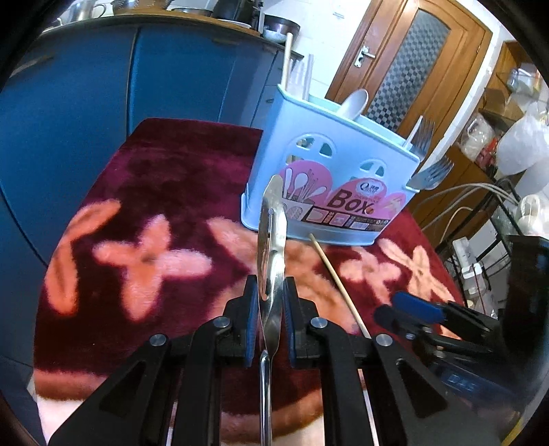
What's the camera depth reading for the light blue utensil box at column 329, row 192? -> Its depth is about 18.8 centimetres.
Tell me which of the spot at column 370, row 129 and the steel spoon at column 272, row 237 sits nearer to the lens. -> It looks like the steel spoon at column 272, row 237 is nearer.
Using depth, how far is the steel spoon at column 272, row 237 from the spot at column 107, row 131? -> Somewhere around 53.0 centimetres.
